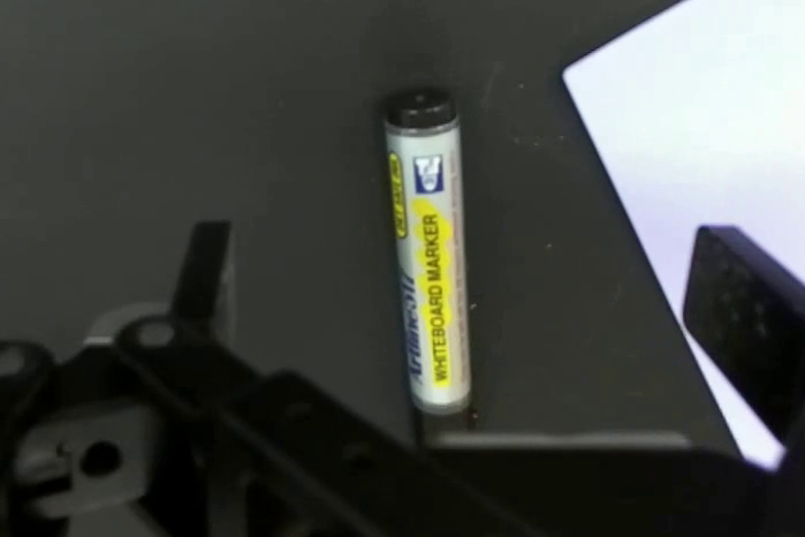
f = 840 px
[request] What's the actual width across the black marker? [cm]
[reply] 2
[request] What's the distance from my viewpoint to the black marker? [cm]
[reply] 22
